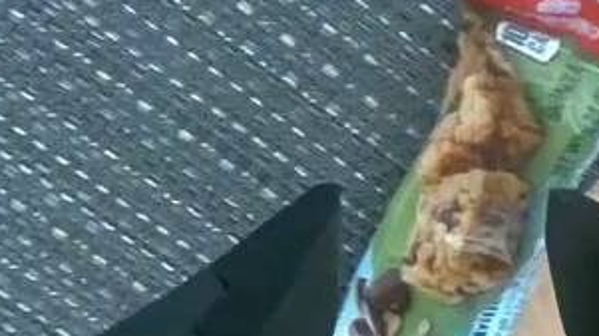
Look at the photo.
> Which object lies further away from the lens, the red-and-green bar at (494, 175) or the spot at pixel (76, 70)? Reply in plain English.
That would be the spot at pixel (76, 70).
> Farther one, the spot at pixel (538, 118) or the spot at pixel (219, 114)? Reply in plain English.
The more distant is the spot at pixel (219, 114).
